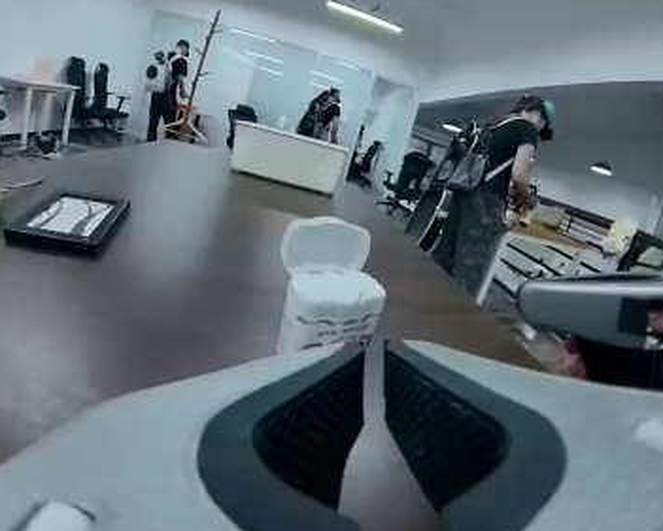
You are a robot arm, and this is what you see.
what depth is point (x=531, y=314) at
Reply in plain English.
The camera's distance to point (x=531, y=314) comes out to 14.5 cm.
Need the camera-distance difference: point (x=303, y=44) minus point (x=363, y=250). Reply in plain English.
With point (x=363, y=250) set to zero depth, point (x=303, y=44) sits at 382.0 cm.
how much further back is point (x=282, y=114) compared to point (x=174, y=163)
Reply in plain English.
The distance from the camera to point (x=282, y=114) exceeds that to point (x=174, y=163) by 382.9 cm.
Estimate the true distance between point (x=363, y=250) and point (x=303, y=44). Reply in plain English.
The real-world distance between point (x=363, y=250) and point (x=303, y=44) is approximately 540.7 cm.
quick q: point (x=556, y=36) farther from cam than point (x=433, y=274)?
Yes.
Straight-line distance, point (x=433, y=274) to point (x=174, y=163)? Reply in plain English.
The actual distance between point (x=433, y=274) and point (x=174, y=163) is close to 69.4 cm.
